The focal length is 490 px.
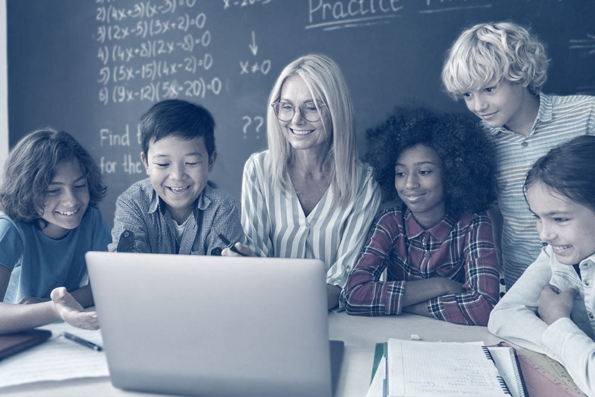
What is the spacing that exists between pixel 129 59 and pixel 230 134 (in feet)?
2.45

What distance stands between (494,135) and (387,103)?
70 cm

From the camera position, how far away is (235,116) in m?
2.51

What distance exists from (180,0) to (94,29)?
1.84 feet

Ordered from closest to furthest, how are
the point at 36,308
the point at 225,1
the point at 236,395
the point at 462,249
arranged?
the point at 236,395, the point at 36,308, the point at 462,249, the point at 225,1

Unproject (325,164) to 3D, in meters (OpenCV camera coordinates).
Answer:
(0.10, -0.12, 1.68)

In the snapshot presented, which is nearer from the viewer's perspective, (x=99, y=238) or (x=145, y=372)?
(x=145, y=372)

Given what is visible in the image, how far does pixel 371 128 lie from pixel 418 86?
0.99 ft

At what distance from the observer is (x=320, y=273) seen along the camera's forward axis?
0.73m

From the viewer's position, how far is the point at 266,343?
77 cm

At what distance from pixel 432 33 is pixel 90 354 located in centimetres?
183

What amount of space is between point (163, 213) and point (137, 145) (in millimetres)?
1298

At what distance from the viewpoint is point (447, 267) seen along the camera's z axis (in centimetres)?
149

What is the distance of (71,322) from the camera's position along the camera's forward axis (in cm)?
107

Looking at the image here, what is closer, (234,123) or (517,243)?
(517,243)

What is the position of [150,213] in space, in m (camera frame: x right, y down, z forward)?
(-0.46, 0.05, 1.55)

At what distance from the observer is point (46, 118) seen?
114 inches

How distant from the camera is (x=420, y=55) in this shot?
216 cm

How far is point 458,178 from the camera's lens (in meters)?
1.51

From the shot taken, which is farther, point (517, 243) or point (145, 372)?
point (517, 243)

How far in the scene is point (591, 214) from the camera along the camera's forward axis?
108 cm

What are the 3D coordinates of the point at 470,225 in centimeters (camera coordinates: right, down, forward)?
(52, 8, 147)

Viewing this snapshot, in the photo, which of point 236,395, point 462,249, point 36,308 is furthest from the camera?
point 462,249
